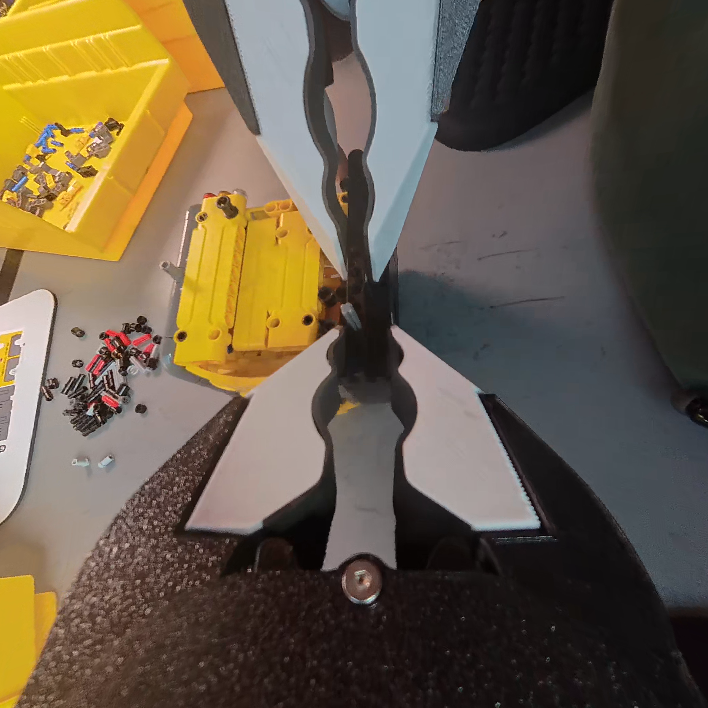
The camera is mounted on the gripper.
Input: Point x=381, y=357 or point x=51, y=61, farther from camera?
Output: point x=51, y=61
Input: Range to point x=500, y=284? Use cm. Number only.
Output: 21.6
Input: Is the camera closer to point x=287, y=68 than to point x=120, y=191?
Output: yep
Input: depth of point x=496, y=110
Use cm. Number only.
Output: 24.0
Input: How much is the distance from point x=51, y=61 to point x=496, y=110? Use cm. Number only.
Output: 47.0
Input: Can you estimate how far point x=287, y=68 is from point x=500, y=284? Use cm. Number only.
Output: 16.1
